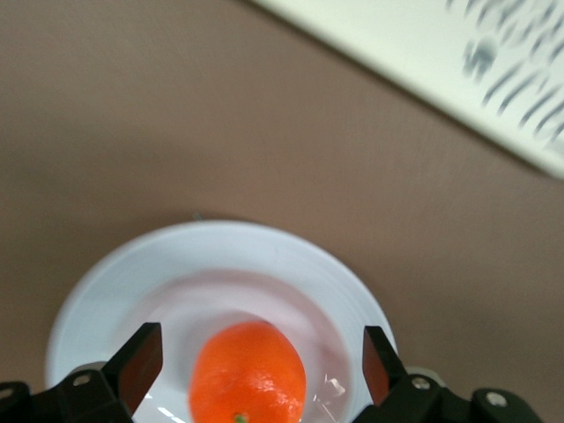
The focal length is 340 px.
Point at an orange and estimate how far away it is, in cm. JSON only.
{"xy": [249, 374], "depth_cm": 18.2}
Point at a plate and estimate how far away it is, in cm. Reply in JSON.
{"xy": [198, 278], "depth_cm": 22.0}
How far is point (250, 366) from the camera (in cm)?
18.5
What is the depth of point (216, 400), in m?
0.176
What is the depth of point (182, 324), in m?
0.226
